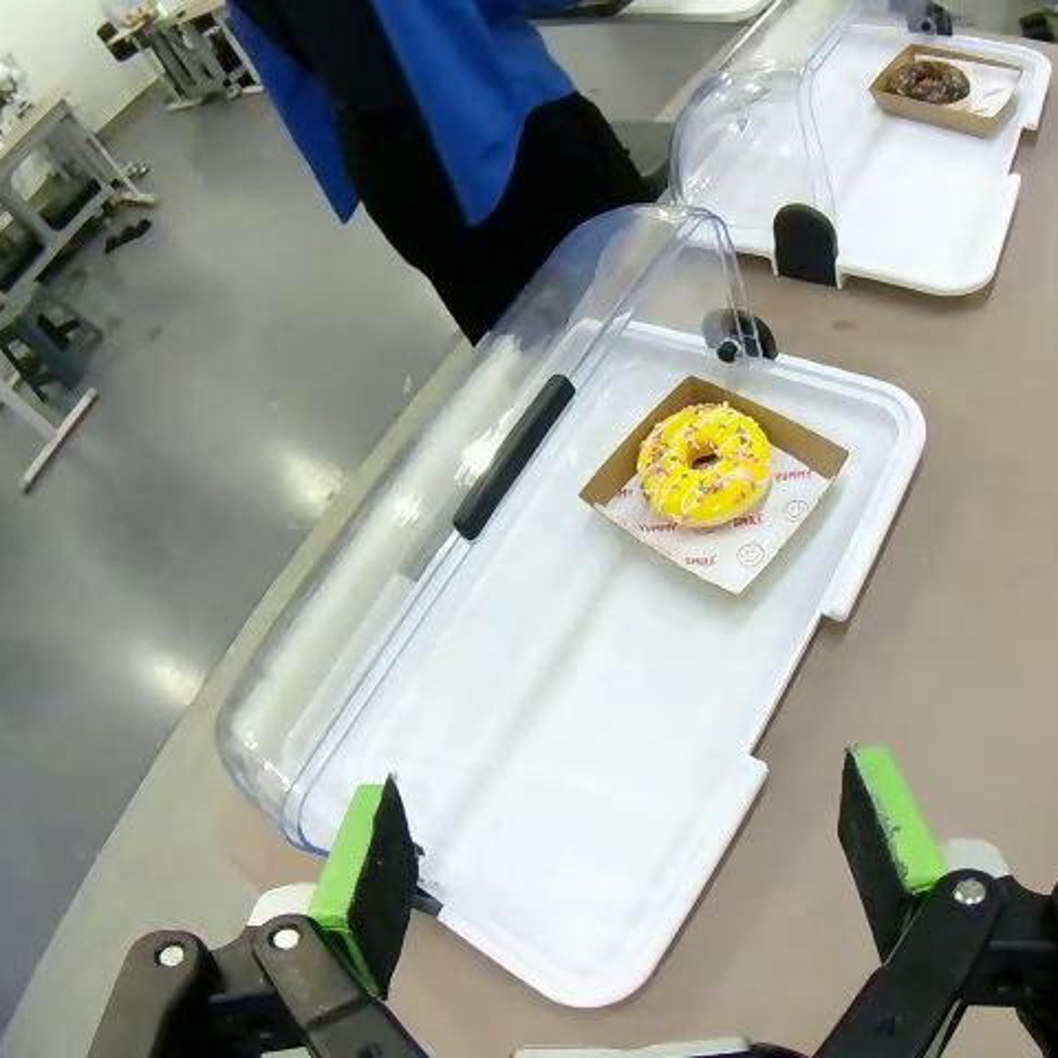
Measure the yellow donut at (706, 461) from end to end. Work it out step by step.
Actual size: about 9.2 cm
Endpoints: (638, 465), (770, 465)
Apparent size = 770 - 638 = 132 px
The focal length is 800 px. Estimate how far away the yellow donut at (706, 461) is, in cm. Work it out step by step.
Depth = focal length * actual size / apparent size = 800 * 9.2 / 132 = 55.8 cm
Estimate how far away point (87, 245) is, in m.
3.623
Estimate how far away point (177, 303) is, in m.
2.822
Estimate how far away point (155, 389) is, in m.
2.552
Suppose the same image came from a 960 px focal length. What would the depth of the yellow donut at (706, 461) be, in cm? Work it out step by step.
Depth = focal length * actual size / apparent size = 960 * 9.2 / 132 = 66.9 cm
